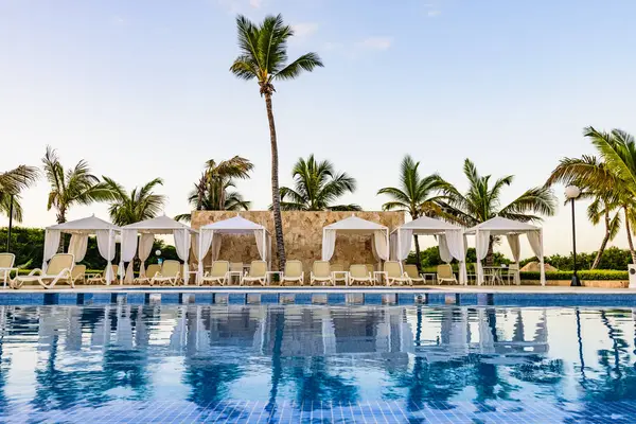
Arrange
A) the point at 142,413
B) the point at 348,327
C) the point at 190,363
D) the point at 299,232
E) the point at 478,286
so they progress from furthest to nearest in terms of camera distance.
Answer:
the point at 299,232 > the point at 478,286 > the point at 348,327 > the point at 190,363 > the point at 142,413

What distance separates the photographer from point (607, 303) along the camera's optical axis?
10977 millimetres

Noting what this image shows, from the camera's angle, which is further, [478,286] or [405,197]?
[405,197]

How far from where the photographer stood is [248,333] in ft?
20.5

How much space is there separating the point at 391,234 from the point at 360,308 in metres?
8.06

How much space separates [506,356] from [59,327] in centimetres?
569

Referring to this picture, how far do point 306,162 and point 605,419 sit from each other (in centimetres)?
1971

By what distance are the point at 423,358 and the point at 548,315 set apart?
16.1 feet

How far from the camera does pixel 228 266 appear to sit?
15.6 meters

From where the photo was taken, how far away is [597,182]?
51.4ft

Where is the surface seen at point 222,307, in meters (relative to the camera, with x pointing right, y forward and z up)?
(-1.89, 9.82, -1.89)

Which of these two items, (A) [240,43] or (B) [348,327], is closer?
(B) [348,327]

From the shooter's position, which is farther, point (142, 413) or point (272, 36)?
point (272, 36)

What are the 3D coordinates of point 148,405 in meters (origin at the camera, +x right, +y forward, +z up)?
(-1.05, 3.10, -1.20)

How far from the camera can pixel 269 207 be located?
2356 centimetres

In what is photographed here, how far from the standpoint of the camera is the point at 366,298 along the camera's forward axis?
11.9 meters

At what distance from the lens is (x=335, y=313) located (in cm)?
876

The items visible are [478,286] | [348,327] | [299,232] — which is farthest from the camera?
[299,232]

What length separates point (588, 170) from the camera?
650 inches

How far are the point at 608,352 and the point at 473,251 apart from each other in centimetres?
2056

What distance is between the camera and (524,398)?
328 centimetres

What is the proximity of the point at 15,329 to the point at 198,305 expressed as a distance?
13.4 ft

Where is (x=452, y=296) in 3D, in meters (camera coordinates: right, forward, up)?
(3.18, 11.85, -2.00)
